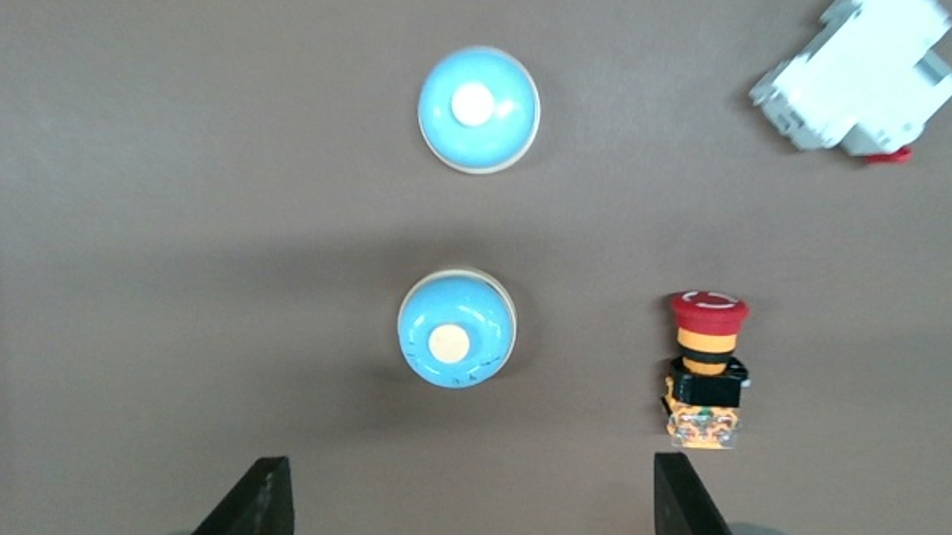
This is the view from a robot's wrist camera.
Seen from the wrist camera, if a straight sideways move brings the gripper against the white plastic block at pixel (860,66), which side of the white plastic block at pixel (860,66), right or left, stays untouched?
Right.

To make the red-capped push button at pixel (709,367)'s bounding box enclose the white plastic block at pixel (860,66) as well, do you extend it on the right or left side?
Right.

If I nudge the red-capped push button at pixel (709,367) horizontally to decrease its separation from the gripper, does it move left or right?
Left.

